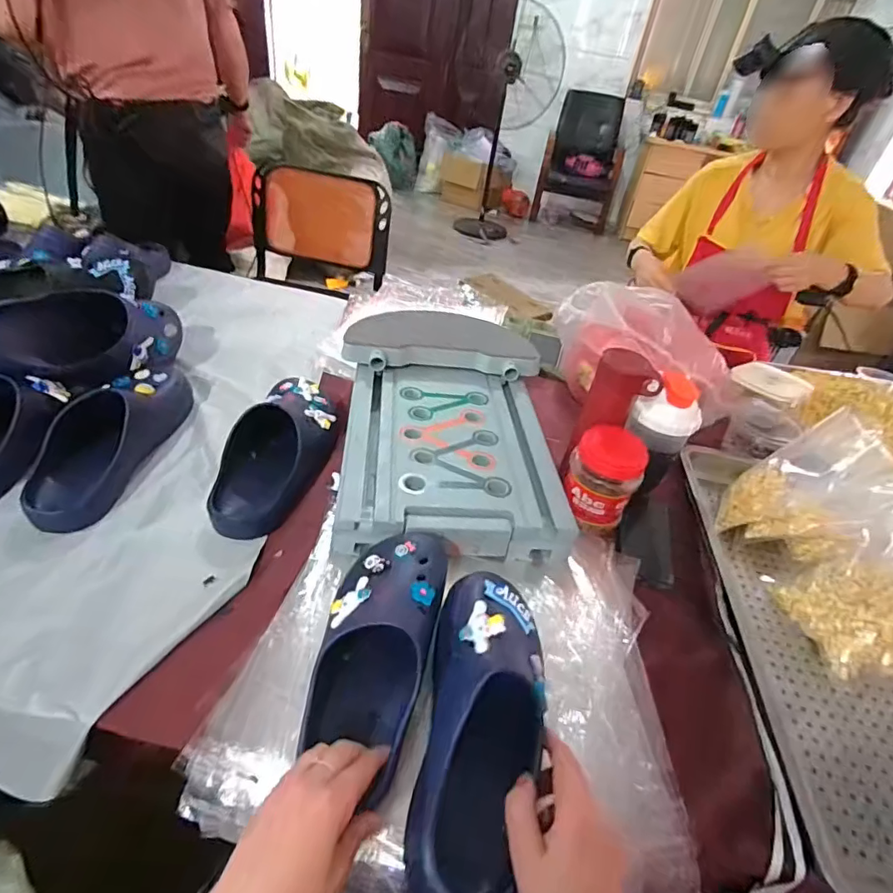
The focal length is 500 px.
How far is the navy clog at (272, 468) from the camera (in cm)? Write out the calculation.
Endpoints: (317, 385), (218, 533)
True span: about 25.6 cm
Span in pixels = sqrt((317 - 218)^2 + (533 - 385)^2) = 178 px
Depth = focal length * true span / span in pixels = 500 * 25.6 / 178 = 71.9 cm
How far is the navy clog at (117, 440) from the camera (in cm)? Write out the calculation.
Endpoints: (176, 367), (39, 530)
True span: about 29.6 cm
Span in pixels = sqrt((176 - 39)^2 + (530 - 367)^2) = 213 px
Depth = focal length * true span / span in pixels = 500 * 29.6 / 213 = 69.5 cm
